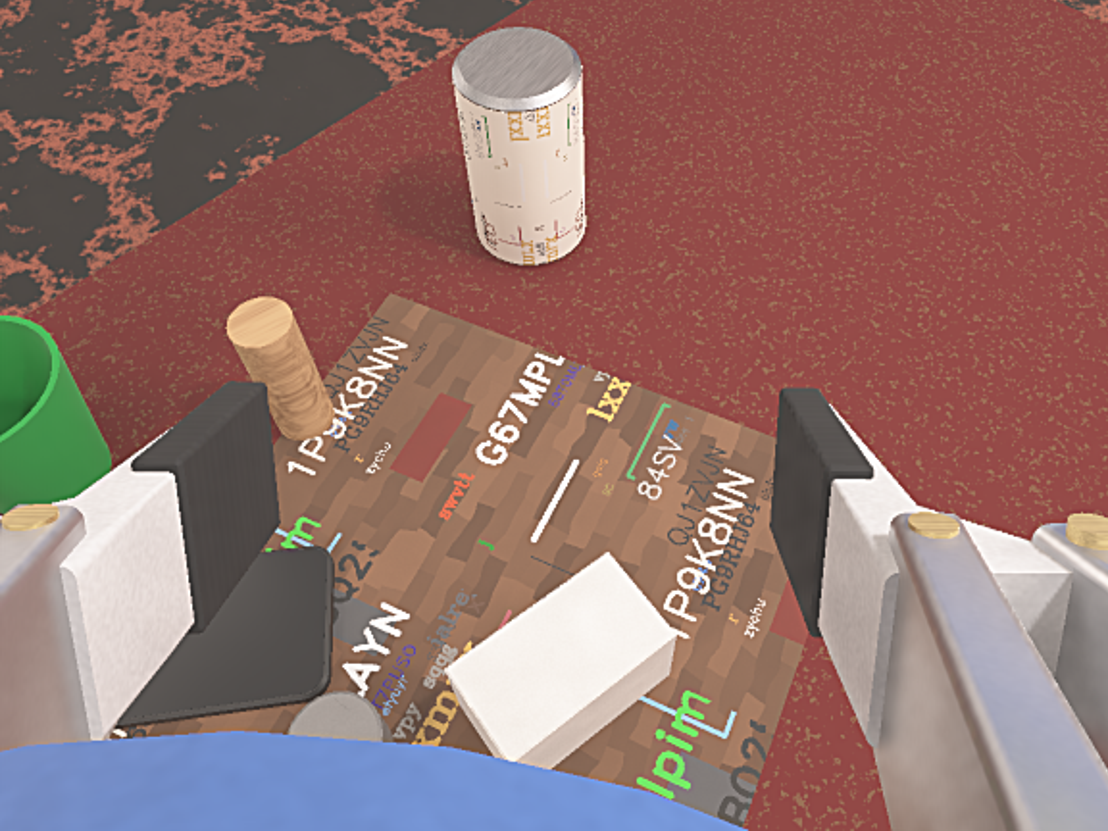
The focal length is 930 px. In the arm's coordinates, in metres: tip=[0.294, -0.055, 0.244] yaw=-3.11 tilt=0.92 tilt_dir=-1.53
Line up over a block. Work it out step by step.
Block: pixel (564, 666)
Spot straight below the gripper: (577, 828)
Error right in the picture: about -0.004 m
Error up in the picture: about 0.050 m
Picture right, in the arm's axes = (cos(yaw), sin(yaw)) = (cos(-3.11), sin(-3.11)) = (-1.000, -0.032)
Picture up, in the arm's axes = (-sin(yaw), cos(yaw)) = (0.032, -1.000)
Move = error right * picture right + error up * picture up = -0.004 * (-1.000, -0.032) + 0.050 * (0.032, -1.000) = (0.006, -0.050) m
New position = tip + move = (0.294, -0.055) + (0.006, -0.050) = (0.300, -0.105) m
Length of the move = sqrt(0.006^2 + (-0.050)^2) = 0.050 m
Lined up already (within 0.02 m)? 0.050 >= 0.02, so no
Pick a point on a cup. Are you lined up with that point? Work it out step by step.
Cup: pixel (52, 431)
Spot straight below the gripper: (577, 828)
Error right in the picture: about -0.233 m
Error up in the picture: about 0.150 m
Picture right, in the arm's axes = (cos(yaw), sin(yaw)) = (cos(-3.11), sin(-3.11)) = (-1.000, -0.032)
Picture up, in the arm's axes = (-sin(yaw), cos(yaw)) = (0.032, -1.000)
Move = error right * picture right + error up * picture up = -0.233 * (-1.000, -0.032) + 0.150 * (0.032, -1.000) = (0.238, -0.143) m
New position = tip + move = (0.294, -0.055) + (0.238, -0.143) = (0.532, -0.198) m
Length of the move = sqrt(0.238^2 + (-0.143)^2) = 0.278 m
Lined up (within 0.02 m)? 0.278 >= 0.02, so no
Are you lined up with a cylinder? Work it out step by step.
Cylinder: pixel (281, 366)
Spot straight below the gripper: (577, 828)
Error right in the picture: about -0.139 m
Error up in the picture: about 0.186 m
Picture right, in the arm's axes = (cos(yaw), sin(yaw)) = (cos(-3.11), sin(-3.11)) = (-1.000, -0.032)
Picture up, in the arm's axes = (-sin(yaw), cos(yaw)) = (0.032, -1.000)
Move = error right * picture right + error up * picture up = -0.139 * (-1.000, -0.032) + 0.186 * (0.032, -1.000) = (0.145, -0.182) m
New position = tip + move = (0.294, -0.055) + (0.145, -0.182) = (0.439, -0.237) m
Length of the move = sqrt(0.145^2 + (-0.182)^2) = 0.233 m
Lined up (within 0.02 m)? 0.233 >= 0.02, so no
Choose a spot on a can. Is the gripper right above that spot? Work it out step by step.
Can: pixel (524, 143)
Spot straight below the gripper: (577, 828)
Error right in the picture: about -0.030 m
Error up in the picture: about 0.302 m
Picture right, in the arm's axes = (cos(yaw), sin(yaw)) = (cos(-3.11), sin(-3.11)) = (-1.000, -0.032)
Picture up, in the arm's axes = (-sin(yaw), cos(yaw)) = (0.032, -1.000)
Move = error right * picture right + error up * picture up = -0.030 * (-1.000, -0.032) + 0.302 * (0.032, -1.000) = (0.040, -0.301) m
New position = tip + move = (0.294, -0.055) + (0.040, -0.301) = (0.334, -0.356) m
Length of the move = sqrt(0.040^2 + (-0.301)^2) = 0.304 m
Lined up (within 0.02 m)? 0.304 >= 0.02, so no
